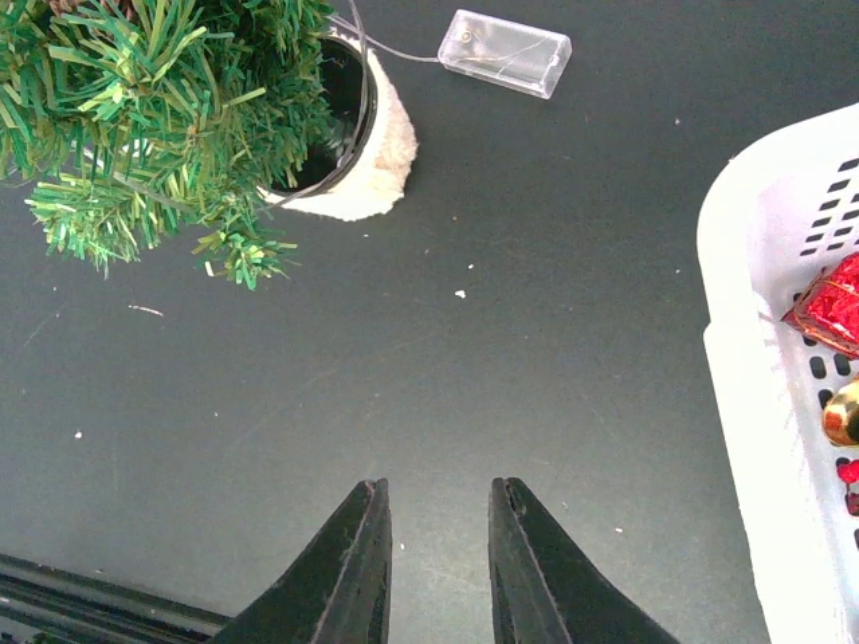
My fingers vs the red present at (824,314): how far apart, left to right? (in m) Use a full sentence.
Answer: The arm's lateral step to align the jaws with the red present at (824,314) is 0.164 meters to the right.
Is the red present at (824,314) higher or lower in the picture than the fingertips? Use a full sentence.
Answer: In the picture, the red present at (824,314) appears higher than the fingertips.
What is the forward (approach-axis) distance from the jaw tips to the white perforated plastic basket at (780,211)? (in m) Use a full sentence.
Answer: Along where the gripper points, the separation between its tips and the white perforated plastic basket is 0.127 meters.
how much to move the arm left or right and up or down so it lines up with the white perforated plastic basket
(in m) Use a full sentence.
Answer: The in-plane displacement between the gripper axis and the white perforated plastic basket amounts to 0.130 meters to the right and 0.024 meters up.
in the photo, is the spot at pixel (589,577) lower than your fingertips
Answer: Yes.
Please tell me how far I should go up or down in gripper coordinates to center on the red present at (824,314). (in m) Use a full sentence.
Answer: In the gripper frame, the vertical correction needed to align with the red present at (824,314) is 0.020 meters down.
